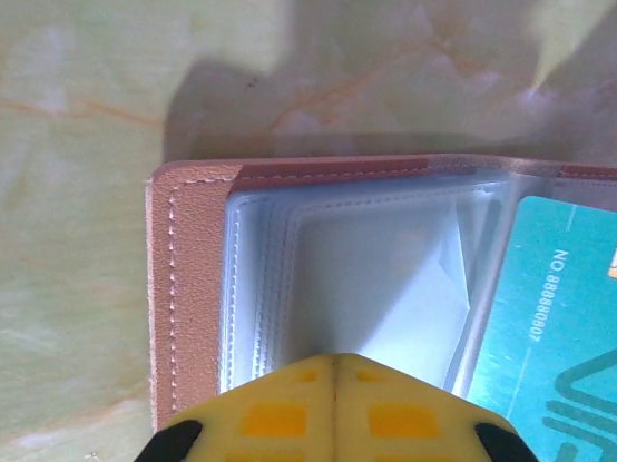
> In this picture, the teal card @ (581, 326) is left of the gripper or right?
right
